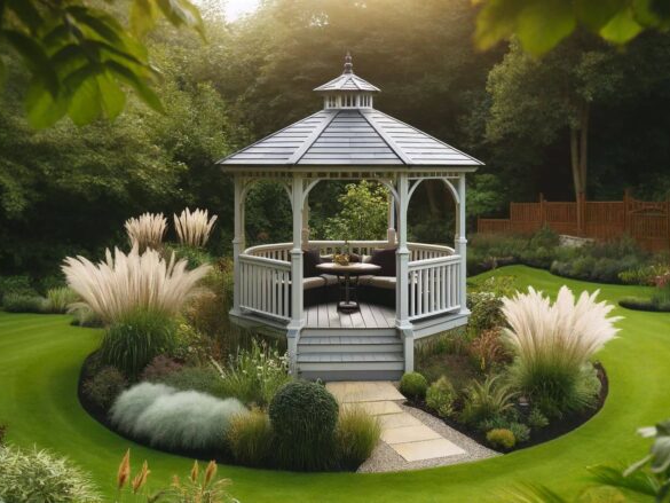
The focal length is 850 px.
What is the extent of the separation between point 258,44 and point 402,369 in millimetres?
22923

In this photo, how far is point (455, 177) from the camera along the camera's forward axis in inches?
513

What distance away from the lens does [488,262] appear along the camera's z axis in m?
21.6

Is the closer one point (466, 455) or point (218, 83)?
point (466, 455)

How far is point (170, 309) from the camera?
1107 cm

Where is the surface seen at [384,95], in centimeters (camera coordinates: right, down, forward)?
(171, -540, 2960)

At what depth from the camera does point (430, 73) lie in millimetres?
28579

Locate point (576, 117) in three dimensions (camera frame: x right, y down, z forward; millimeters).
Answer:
(7076, -3923, 24893)

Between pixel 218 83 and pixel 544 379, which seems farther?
pixel 218 83

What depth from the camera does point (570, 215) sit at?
2452 cm

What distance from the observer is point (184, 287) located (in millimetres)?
11000

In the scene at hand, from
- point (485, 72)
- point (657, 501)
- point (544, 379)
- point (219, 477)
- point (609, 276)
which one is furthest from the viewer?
point (485, 72)

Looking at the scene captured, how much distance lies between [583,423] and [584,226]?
51.3ft

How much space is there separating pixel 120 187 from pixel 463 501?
13.5 m

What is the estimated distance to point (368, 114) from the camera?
1320 centimetres

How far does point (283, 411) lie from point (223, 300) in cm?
527

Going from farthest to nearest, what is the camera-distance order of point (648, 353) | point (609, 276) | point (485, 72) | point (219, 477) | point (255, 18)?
point (255, 18)
point (485, 72)
point (609, 276)
point (648, 353)
point (219, 477)

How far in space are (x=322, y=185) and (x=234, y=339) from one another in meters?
15.9

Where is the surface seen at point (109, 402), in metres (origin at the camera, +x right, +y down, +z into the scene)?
(-2.65, 1.77, 10.07)

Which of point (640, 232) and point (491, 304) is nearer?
point (491, 304)

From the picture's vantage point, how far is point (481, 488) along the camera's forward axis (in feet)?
25.2

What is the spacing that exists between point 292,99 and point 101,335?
1811 centimetres

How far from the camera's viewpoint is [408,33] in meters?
28.6
